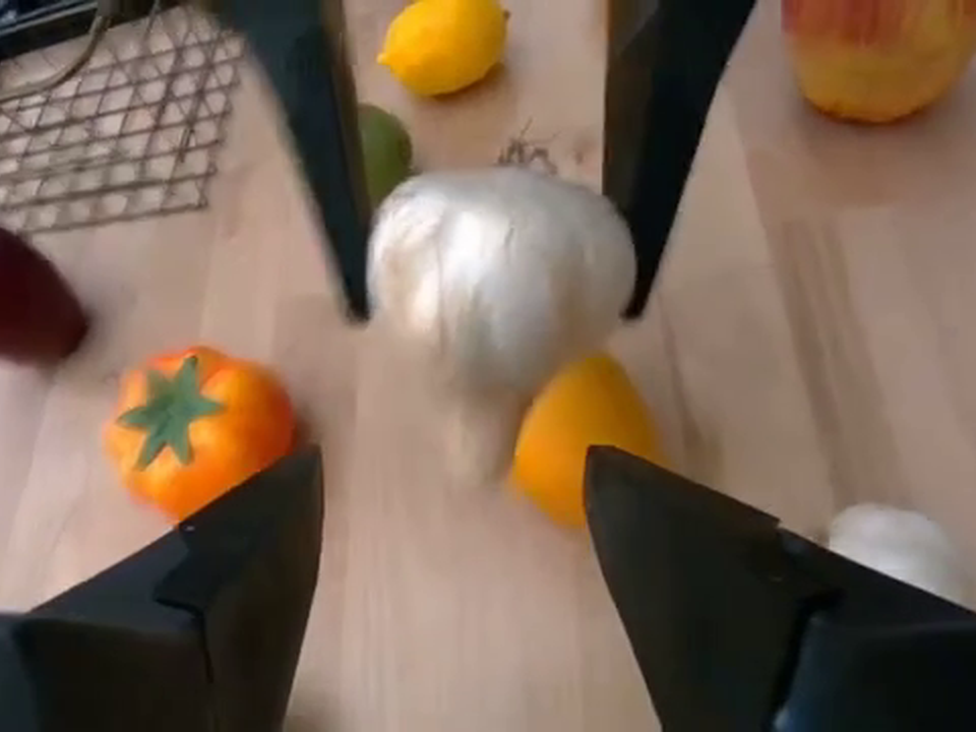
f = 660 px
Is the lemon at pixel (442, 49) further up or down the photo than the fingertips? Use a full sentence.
In the photo, the lemon at pixel (442, 49) appears further up.

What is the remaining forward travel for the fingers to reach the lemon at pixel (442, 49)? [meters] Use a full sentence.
The forward offset of the lemon at pixel (442, 49) from the gripper's fingertips along the gripper's axis is 0.286 meters.

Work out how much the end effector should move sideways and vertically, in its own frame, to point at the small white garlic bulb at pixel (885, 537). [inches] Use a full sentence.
The alignment correction needed for the small white garlic bulb at pixel (885, 537) in gripper coordinates is 5.3 inches to the right and 2.2 inches down.

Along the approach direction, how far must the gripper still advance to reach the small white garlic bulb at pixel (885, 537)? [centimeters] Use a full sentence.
Ignoring sideways offset, the small white garlic bulb at pixel (885, 537) is ahead of the fingertips along the gripper's pointing direction by 6.8 centimeters.

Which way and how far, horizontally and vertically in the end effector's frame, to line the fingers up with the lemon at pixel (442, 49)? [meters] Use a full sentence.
The in-plane displacement from the gripper axis to the lemon at pixel (442, 49) amounts to 0.013 meters to the right and 0.097 meters up.

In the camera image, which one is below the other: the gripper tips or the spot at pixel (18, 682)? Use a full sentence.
In the camera image, the spot at pixel (18, 682) is below the gripper tips.

